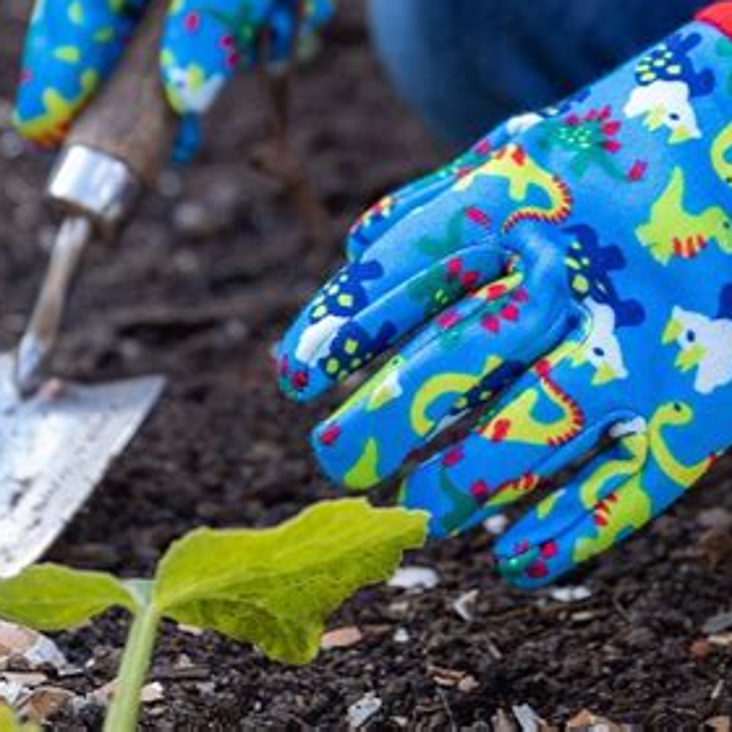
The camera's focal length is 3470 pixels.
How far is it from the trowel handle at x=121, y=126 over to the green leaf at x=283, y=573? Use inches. Just about 7.7 in.
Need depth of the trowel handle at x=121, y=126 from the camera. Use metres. 0.958 m from the camera.
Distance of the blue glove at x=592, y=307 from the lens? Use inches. Looks like 33.1 in.
